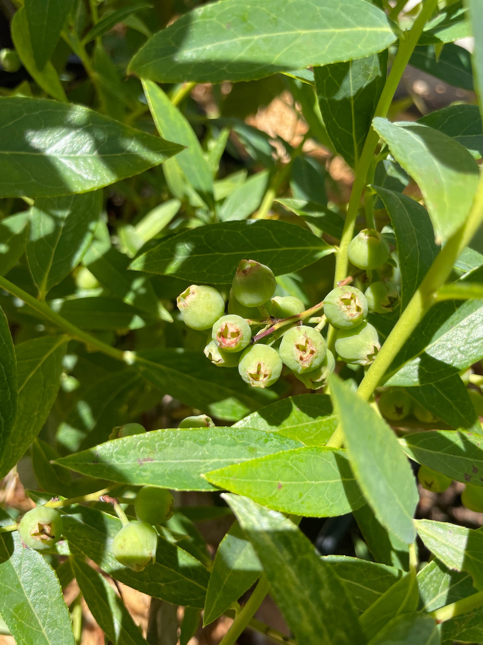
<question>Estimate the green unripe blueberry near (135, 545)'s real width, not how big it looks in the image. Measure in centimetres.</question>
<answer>Probably around 1.0 cm.</answer>
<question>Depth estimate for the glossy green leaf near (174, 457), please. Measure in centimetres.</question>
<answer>Somewhere near 18.0 cm.</answer>
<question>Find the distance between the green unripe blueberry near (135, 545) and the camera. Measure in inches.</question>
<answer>I'd say 7.3 in.</answer>
